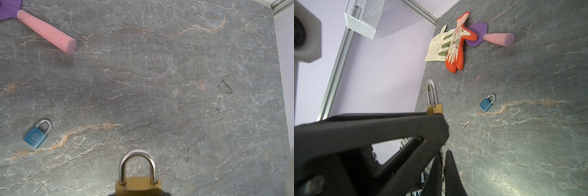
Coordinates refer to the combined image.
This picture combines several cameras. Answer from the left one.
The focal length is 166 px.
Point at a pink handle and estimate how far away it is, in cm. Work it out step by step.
Location: (46, 30)
Opposite edges: (16, 14), (75, 48)
Size in pixels = √((75 − 16)² + (48 − 14)²) = 68 px
Actual size ≈ 10.6 cm
Depth = focal length × actual size / size in pixels = 166 × 10.6 / 68 = 25.9 cm
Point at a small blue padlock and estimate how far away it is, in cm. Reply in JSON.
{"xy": [37, 135], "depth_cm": 25.7}
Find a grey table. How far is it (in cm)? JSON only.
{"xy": [151, 68], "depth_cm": 35.7}
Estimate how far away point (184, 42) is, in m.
0.40
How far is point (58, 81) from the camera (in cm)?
28.9
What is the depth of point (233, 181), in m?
0.38
